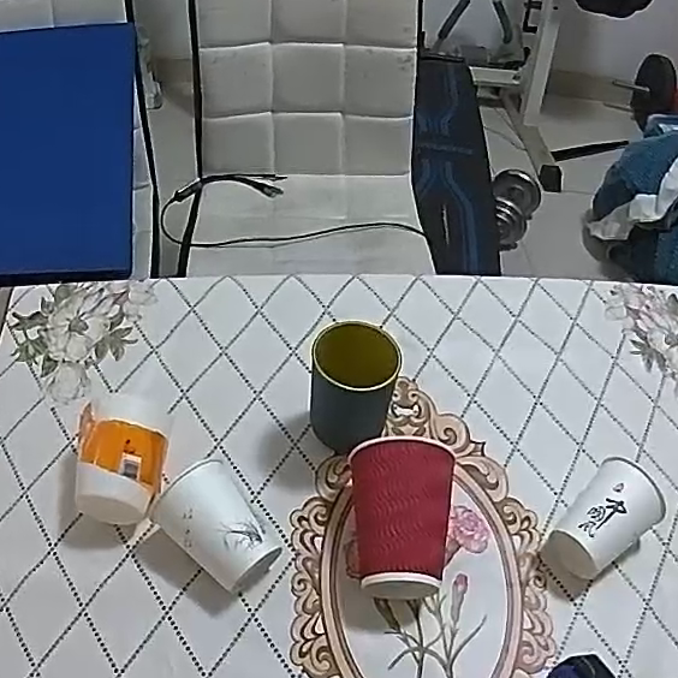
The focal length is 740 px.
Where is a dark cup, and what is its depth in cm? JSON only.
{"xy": [354, 357], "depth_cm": 61.4}
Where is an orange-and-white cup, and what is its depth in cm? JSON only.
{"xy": [120, 433], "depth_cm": 60.0}
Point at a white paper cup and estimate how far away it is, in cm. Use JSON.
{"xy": [201, 509], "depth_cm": 56.9}
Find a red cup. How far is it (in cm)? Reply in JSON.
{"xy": [400, 476], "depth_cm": 56.2}
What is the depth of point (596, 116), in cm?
229.9
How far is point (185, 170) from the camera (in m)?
1.616
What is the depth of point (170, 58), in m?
2.140
